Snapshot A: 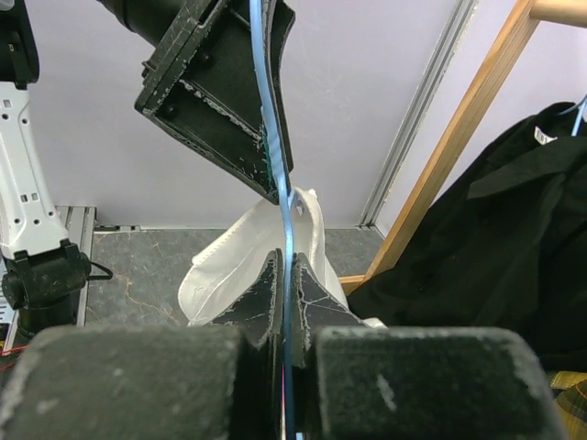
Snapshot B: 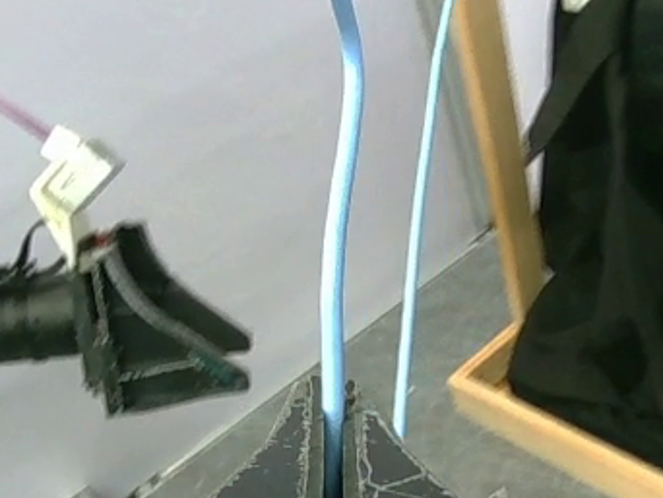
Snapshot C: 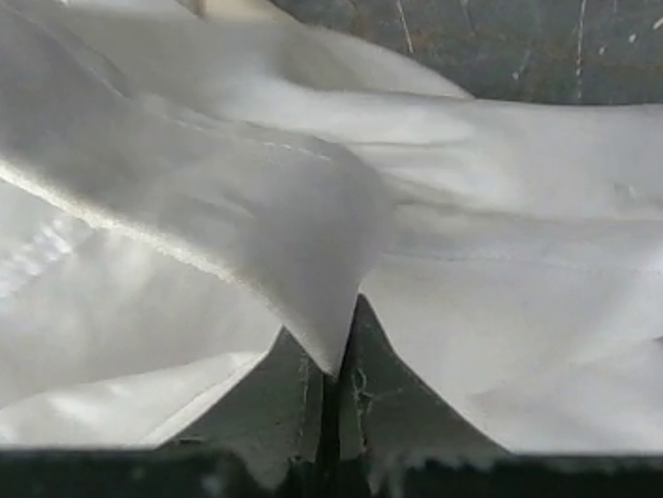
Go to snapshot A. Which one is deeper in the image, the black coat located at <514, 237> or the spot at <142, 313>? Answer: the spot at <142, 313>
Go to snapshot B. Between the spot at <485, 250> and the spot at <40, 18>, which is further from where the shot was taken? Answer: the spot at <485, 250>
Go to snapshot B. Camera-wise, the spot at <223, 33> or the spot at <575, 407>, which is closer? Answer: the spot at <575, 407>
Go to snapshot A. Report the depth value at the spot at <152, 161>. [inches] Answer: 29.6 in
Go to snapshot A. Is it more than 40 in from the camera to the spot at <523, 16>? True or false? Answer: false
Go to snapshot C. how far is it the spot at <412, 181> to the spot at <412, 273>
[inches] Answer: 1.2 in
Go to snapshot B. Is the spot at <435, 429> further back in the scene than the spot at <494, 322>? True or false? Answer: false
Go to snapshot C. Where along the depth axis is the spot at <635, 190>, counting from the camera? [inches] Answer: 9.2 in
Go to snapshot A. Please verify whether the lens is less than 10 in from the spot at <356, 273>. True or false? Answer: false
